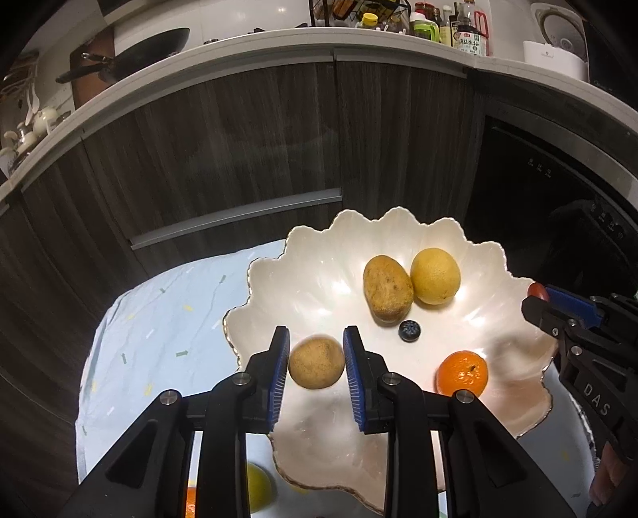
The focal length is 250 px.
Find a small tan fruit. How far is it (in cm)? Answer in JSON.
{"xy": [388, 290], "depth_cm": 22.4}
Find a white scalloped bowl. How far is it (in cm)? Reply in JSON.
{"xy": [309, 290], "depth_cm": 25.4}
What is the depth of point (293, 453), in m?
0.120
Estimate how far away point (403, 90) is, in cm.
41.2
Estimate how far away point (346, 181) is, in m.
0.558
